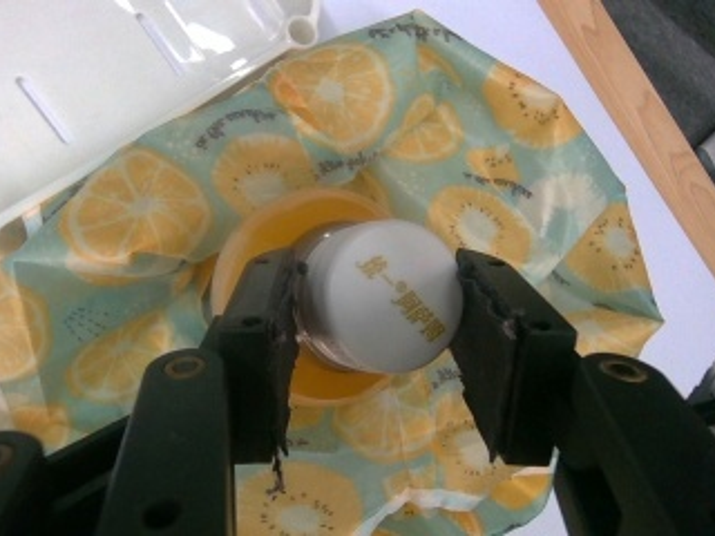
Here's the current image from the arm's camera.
Q1. closer one? the fruit cloth at [523, 211] / the white bottle cap at [378, 307]
A1. the white bottle cap

Q2. Compared with the spot at pixel [550, 443], is the spot at pixel [81, 32] closer to the camera?
A2. no

Q3. Which would the camera see as farther away: the spot at pixel [707, 362] or the spot at pixel [584, 510]?
A3. the spot at pixel [707, 362]

Q4. How far into the scene is the spot at pixel [202, 112], counting from the camera?
A4. 18.2 centimetres

